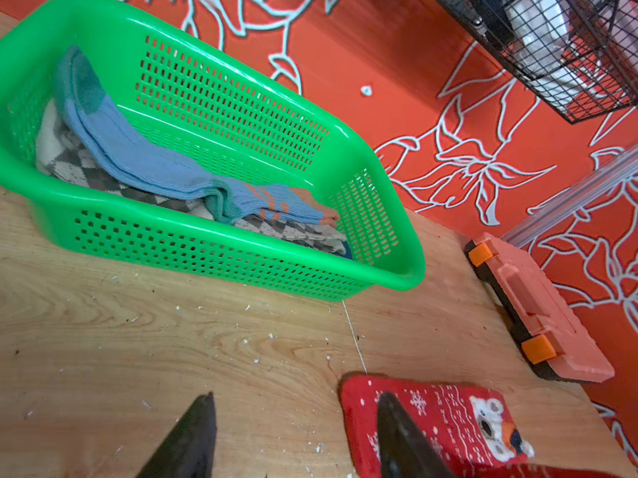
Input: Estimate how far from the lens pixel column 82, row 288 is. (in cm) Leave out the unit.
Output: 20.8
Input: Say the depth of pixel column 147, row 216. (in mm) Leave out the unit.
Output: 163
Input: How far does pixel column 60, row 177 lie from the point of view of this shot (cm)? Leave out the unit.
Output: 20.1
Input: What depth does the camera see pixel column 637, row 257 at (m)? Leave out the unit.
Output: 0.650
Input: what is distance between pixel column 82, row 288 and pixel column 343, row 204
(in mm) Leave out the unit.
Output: 318
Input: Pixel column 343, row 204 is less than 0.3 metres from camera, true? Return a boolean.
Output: False
